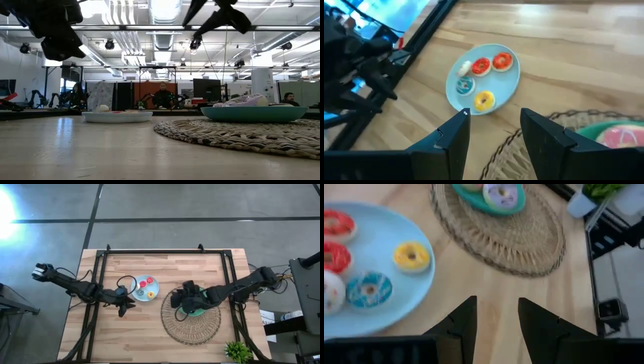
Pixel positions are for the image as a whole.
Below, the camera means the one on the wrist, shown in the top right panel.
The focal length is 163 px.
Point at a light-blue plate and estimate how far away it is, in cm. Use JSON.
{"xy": [504, 82], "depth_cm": 35.4}
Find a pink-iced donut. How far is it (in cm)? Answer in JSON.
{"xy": [619, 137], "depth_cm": 20.4}
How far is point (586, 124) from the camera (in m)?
0.257
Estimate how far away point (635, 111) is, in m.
0.242
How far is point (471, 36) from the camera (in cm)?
47.4
